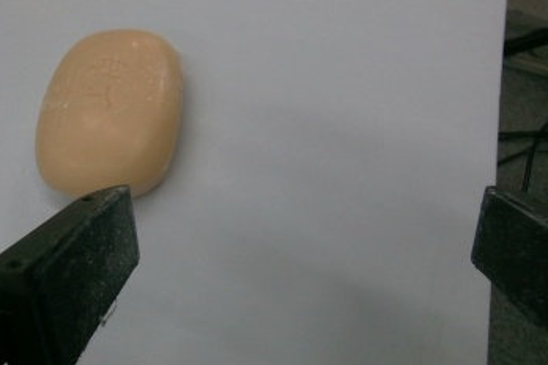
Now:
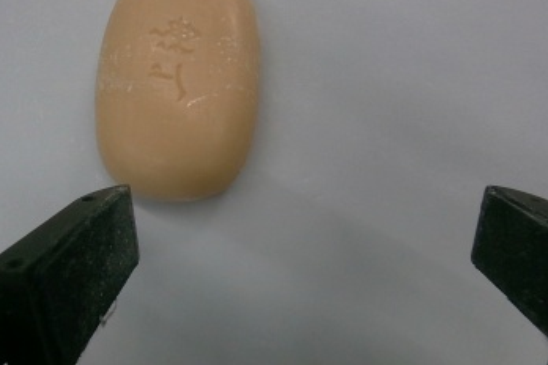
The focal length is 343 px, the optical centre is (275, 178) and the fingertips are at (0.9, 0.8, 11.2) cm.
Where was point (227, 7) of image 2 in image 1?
[151, 48]
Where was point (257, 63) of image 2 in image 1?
[178, 87]
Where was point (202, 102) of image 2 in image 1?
[126, 111]
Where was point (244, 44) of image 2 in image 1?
[165, 72]
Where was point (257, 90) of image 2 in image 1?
[179, 108]
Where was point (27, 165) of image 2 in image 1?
out of view
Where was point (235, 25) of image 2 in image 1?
[157, 59]
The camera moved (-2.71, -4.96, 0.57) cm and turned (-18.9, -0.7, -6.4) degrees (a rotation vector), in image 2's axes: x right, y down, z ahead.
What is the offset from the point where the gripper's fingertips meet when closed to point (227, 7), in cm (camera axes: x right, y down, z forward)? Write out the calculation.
In image 1: (151, 48)
Lens distortion: small
Corrected for the turn = (151, 48) rotated by (18.9, 0.7, 6.4) degrees = (155, -122)
Parallax in y = -122 - 7 = -129 px
Pixels from centre = -122 - 178 = -300 px
Depth = (focal length * move down - pixels from centre * move ahead) / parallax = (343 * (-4.96) - (-300) * 0.57) / (-129) = (-1701.28 - (-171)) / (-129) = -1530.28 / (-129) = 11.9 cm
Right of the camera = (x - centre x) * depth / focal length = (227 - 275) * 11.9 / 343 = -1.7 cm
Down from the camera = (y - centre y) * depth / focal length = (7 - 178) * 11.9 / 343 = -5.9 cm
Offset = (right, down, depth) - fingertips = (-1.7, -5.9, 11.9) - (0.9, 0.8, 11.2) = (-2.6, -6.7, 0.7) cm
Would the fingertips close on that exact spot? no
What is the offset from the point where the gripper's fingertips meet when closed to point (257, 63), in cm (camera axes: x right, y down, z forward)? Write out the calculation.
In image 1: (178, 87)
Lens distortion: small
Corrected for the turn = (178, 87) rotated by (18.9, 0.7, 6.4) degrees = (186, -63)
Parallax in y = -63 - 63 = -126 px
Pixels from centre = -63 - 178 = -241 px
Depth = (focal length * move down - pixels from centre * move ahead) / parallax = (343 * (-4.96) - (-241) * 0.57) / (-126) = (-1701.28 - (-137.37)) / (-126) = -1563.91 / (-126) = 12.4 cm
Right of the camera = (x - centre x) * depth / focal length = (257 - 275) * 12.4 / 343 = -0.7 cm
Down from the camera = (y - centre y) * depth / focal length = (63 - 178) * 12.4 / 343 = -4.2 cm
Offset = (right, down, depth) - fingertips = (-0.7, -4.2, 12.4) - (0.9, 0.8, 11.2) = (-1.6, -5.0, 1.2) cm
Would the fingertips close on that exact spot? no
